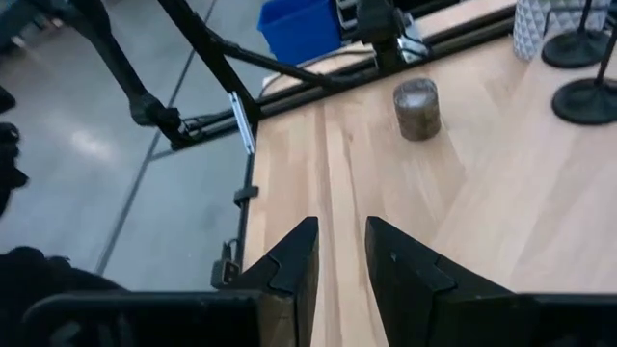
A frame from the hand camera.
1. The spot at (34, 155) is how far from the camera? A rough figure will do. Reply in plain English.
The camera sees the spot at (34, 155) at a depth of 381 centimeters.
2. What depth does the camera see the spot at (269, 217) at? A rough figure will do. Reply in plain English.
The depth of the spot at (269, 217) is 63 centimeters.
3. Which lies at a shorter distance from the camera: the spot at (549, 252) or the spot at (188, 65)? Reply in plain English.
Of the spot at (549, 252) and the spot at (188, 65), nearest the camera position is the spot at (549, 252).
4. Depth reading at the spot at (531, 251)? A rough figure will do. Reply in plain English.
The photo places the spot at (531, 251) at a depth of 29 centimeters.
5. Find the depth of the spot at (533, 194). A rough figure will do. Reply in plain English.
The camera's distance to the spot at (533, 194) comes out to 32 centimeters.
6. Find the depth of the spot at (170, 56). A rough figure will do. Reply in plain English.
The z-distance from the camera to the spot at (170, 56) is 381 centimeters.
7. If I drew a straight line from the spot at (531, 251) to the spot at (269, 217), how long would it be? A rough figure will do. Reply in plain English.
Measured in 3D, the distance from the spot at (531, 251) to the spot at (269, 217) is 45 centimeters.
